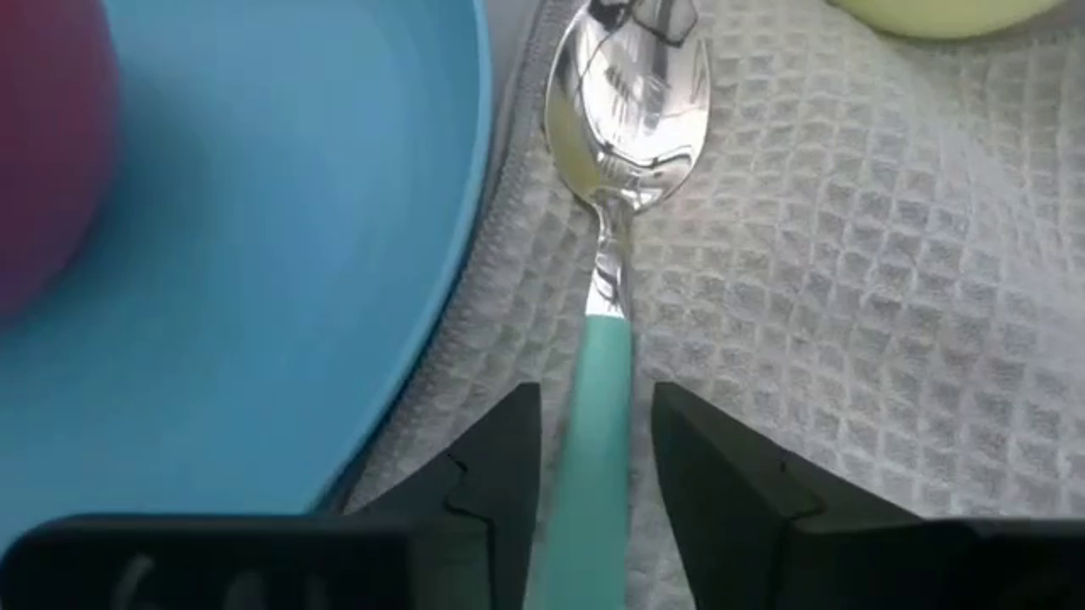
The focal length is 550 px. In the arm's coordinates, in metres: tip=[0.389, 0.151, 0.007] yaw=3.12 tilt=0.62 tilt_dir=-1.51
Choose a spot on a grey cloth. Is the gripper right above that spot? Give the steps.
Grey cloth: at (860, 255)
Where the gripper would land: (596, 404)
Gap right in the image ≈ 0.059 m
Gap up in the image ≈ 0.033 m
Image right, in the arm's axes = (cos(yaw), sin(yaw)) = (cos(3.12), sin(3.12)) = (-1.000, 0.022)
Image up, in the arm's axes = (-sin(yaw), cos(yaw)) = (-0.022, -1.000)
Move = gap right * image right + gap up * image up = 0.059 * (-1.000, 0.022) + 0.033 * (-0.022, -1.000) = (-0.060, -0.032) m
New position = tip + move = (0.389, 0.151) + (-0.060, -0.032) = (0.329, 0.119) m
Length of the move = sqrt((-0.060)^2 + (-0.032)^2) = 0.068 m
Lined up (within 0.02 m)? 0.068 >= 0.02, so no
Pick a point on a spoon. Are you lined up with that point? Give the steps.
Spoon: at (607, 160)
Where the gripper would land: (596, 404)
Gap right in the image ≈ 0.004 m
Gap up in the image ≈ 0.057 m
Image right, in the arm's axes = (cos(yaw), sin(yaw)) = (cos(3.12), sin(3.12)) = (-1.000, 0.022)
Image up, in the arm's axes = (-sin(yaw), cos(yaw)) = (-0.022, -1.000)
Move = gap right * image right + gap up * image up = 0.004 * (-1.000, 0.022) + 0.057 * (-0.022, -1.000) = (-0.005, -0.057) m
New position = tip + move = (0.389, 0.151) + (-0.005, -0.057) = (0.384, 0.094) m
Length of the move = sqrt((-0.005)^2 + (-0.057)^2) = 0.057 m
Lined up (within 0.02 m)? 0.057 >= 0.02, so no
